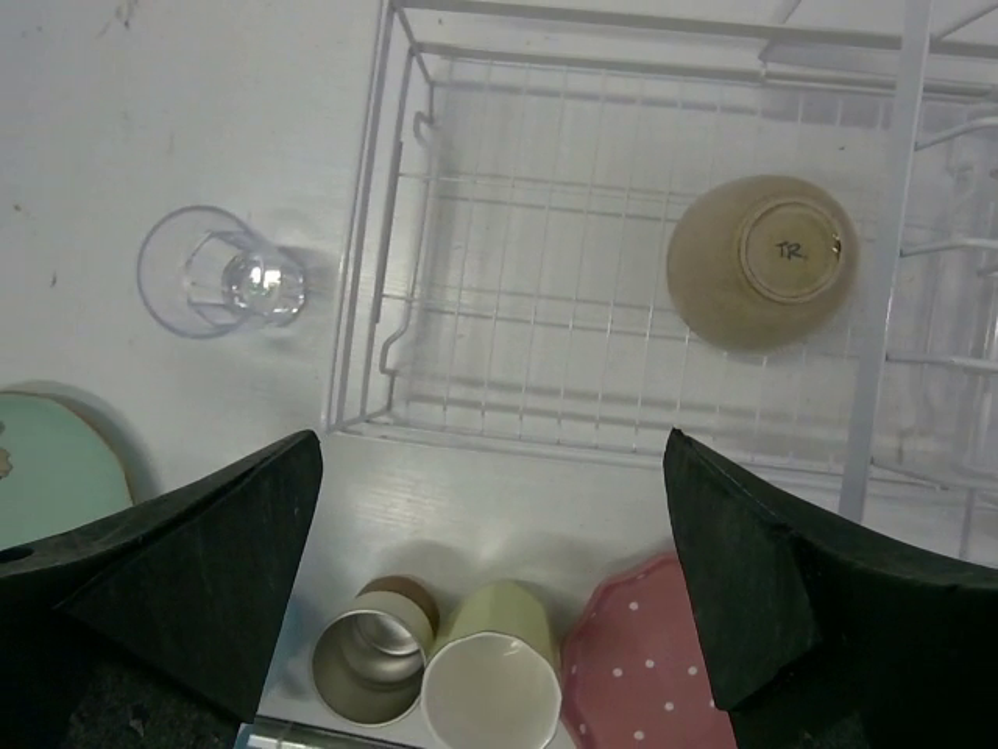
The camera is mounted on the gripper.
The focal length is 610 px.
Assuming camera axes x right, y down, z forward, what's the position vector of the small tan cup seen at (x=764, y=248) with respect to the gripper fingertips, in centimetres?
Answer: (15.2, -8.9, 20.5)
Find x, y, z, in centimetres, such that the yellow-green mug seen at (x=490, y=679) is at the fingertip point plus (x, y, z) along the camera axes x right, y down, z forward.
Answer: (-0.8, 17.1, 22.5)
